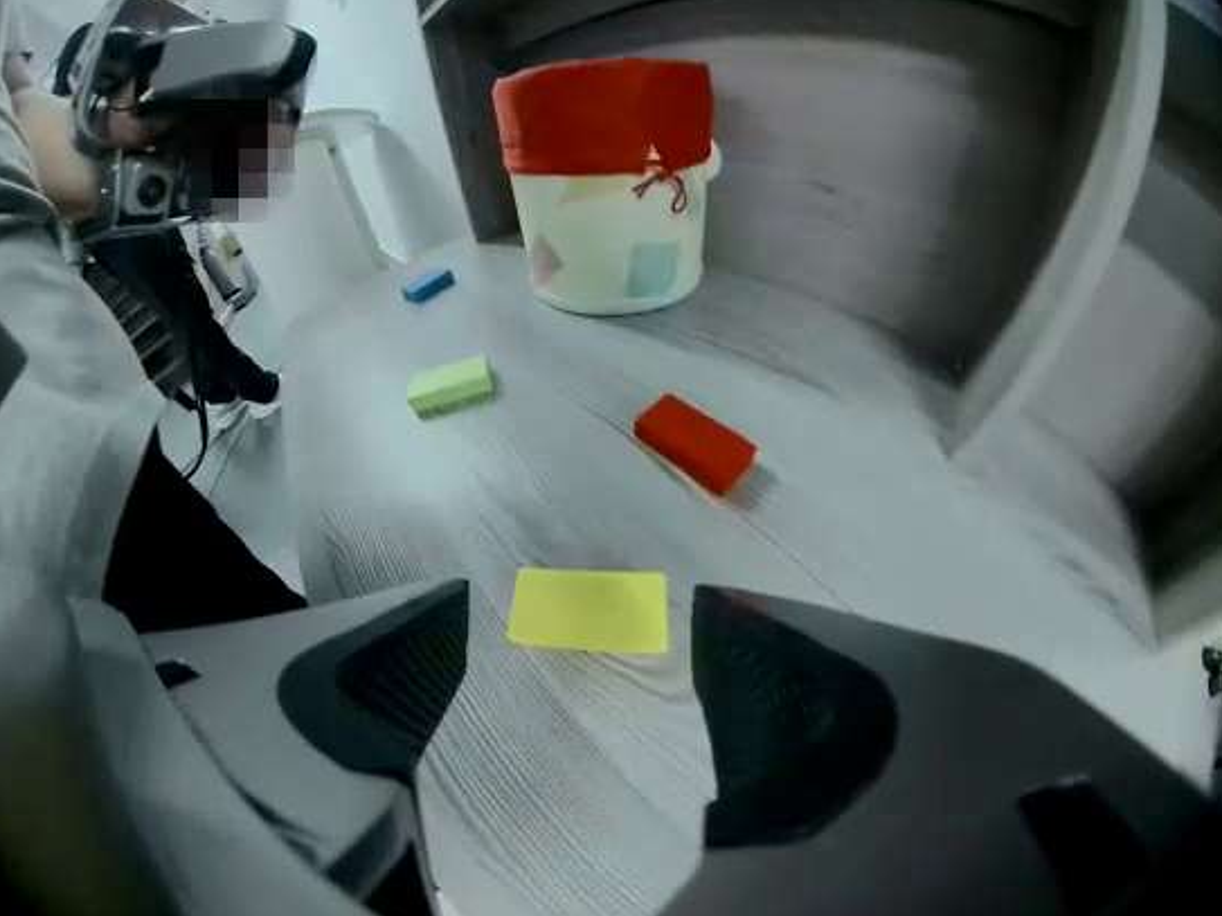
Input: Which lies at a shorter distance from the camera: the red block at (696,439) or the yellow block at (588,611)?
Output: The yellow block.
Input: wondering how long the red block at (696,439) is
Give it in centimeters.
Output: 6cm.
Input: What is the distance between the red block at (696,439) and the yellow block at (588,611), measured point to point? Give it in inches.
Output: 4in.
